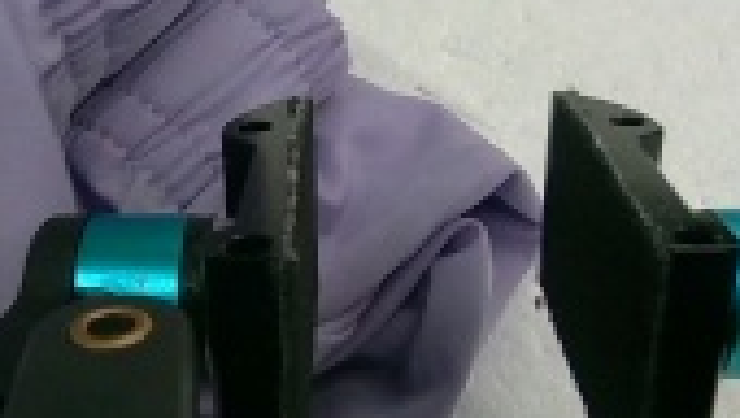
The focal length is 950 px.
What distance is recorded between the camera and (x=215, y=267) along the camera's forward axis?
0.078 metres

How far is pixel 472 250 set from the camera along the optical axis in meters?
0.129

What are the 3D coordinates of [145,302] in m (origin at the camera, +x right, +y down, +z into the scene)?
(-0.018, 0.008, 0.076)

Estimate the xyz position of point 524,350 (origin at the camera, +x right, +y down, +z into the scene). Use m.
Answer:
(0.021, 0.020, 0.131)

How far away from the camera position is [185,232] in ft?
0.282

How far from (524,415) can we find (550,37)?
7.1cm

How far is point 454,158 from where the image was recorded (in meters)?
0.129

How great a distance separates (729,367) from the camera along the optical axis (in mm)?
84

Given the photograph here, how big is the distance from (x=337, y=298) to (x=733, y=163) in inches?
2.93

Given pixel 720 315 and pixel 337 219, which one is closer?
pixel 720 315

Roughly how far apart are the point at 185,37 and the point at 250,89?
1.2 cm

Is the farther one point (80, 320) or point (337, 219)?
point (337, 219)

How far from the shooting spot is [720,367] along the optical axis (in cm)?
8.3

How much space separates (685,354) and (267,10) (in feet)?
0.239

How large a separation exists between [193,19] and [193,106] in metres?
0.013

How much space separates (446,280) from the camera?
12.8cm

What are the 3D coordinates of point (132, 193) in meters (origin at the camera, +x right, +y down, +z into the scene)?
(-0.031, -0.002, 0.125)

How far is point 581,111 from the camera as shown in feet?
0.341

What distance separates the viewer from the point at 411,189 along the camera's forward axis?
0.127 meters

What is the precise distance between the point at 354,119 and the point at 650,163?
0.049 metres
